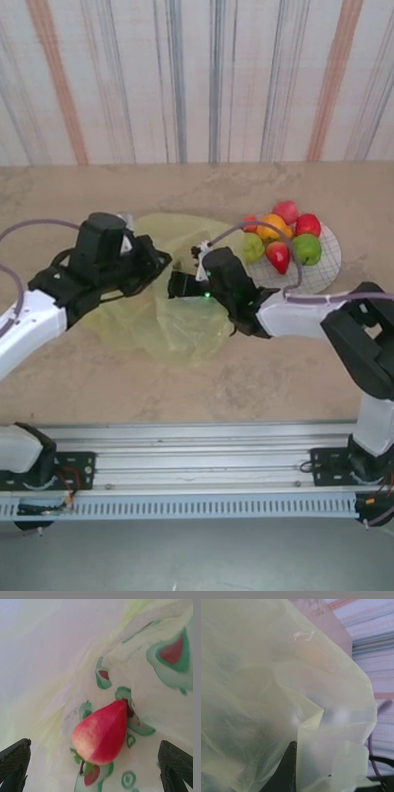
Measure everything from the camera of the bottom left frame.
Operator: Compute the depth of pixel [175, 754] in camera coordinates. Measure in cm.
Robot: Close to 8.6cm.
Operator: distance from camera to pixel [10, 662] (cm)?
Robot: That's 35.8cm.
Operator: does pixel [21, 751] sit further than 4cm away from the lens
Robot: Yes
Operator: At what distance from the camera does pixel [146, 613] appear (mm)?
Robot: Looks like 202mm.
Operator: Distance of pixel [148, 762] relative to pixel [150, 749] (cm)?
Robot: approx 1.3cm
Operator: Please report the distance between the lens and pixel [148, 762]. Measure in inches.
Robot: It's roughly 6.3in from the lens.
